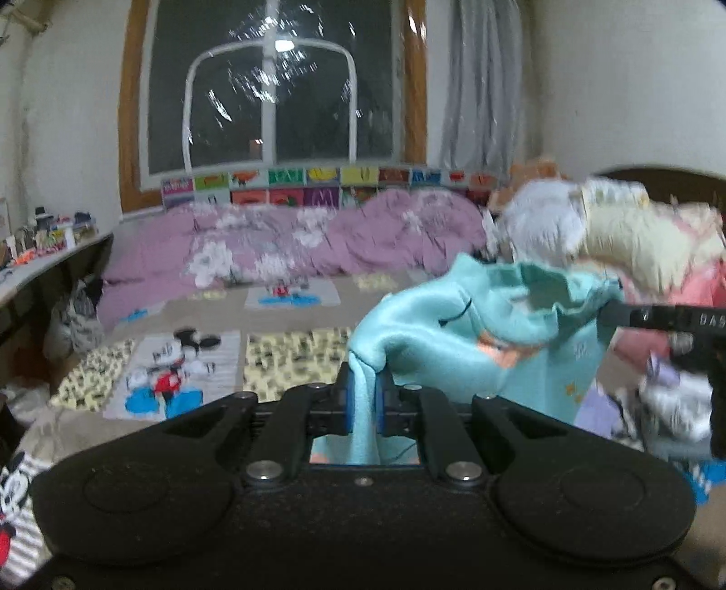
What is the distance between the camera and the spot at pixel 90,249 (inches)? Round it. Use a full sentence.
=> Looking through the camera, the spot at pixel 90,249 is about 51 inches away.
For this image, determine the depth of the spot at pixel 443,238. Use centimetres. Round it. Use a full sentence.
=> From where the picture was taken, the spot at pixel 443,238 is about 135 centimetres away.
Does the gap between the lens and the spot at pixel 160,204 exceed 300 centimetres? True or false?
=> False.
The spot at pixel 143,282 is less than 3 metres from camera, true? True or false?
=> True.
